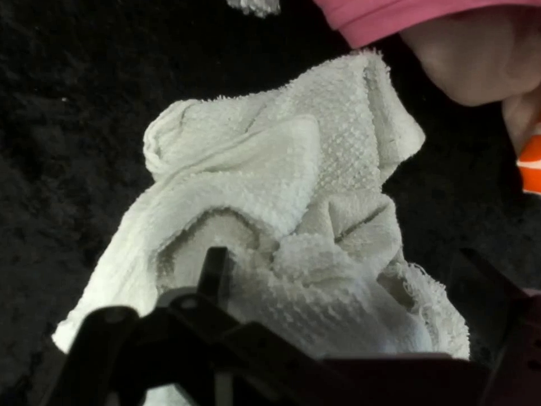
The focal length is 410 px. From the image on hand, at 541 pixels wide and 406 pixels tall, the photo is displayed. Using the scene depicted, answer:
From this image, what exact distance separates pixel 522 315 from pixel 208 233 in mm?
106

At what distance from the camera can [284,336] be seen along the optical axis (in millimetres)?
139

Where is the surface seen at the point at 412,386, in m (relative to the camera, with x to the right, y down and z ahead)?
(0.030, 0.039, 0.087)

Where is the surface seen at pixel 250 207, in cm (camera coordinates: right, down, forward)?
(-0.8, 0.2, 15.7)

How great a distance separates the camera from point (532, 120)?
22.2cm

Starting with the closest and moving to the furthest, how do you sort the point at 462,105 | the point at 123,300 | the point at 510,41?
1. the point at 123,300
2. the point at 510,41
3. the point at 462,105

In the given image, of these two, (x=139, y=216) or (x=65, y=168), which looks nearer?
(x=139, y=216)

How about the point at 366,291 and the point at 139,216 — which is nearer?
the point at 366,291

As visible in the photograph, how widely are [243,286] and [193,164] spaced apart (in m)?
0.065

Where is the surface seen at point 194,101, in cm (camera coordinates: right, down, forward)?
(-3.8, -5.1, 20.7)

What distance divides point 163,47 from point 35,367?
17.7 cm

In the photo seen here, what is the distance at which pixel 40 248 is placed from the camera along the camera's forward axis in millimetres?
208

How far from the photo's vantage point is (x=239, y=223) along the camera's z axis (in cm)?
16.0

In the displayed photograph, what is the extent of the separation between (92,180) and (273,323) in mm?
127

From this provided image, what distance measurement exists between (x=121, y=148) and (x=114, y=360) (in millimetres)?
143

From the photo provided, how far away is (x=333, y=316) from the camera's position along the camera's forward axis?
0.467 ft

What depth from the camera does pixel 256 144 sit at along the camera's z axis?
0.577 feet

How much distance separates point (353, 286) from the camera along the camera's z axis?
0.147m

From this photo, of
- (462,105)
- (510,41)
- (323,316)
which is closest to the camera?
(323,316)

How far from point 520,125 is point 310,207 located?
0.137 metres

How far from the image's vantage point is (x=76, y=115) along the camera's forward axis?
0.682 ft

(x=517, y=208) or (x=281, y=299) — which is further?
(x=517, y=208)

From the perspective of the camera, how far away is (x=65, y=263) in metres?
0.210
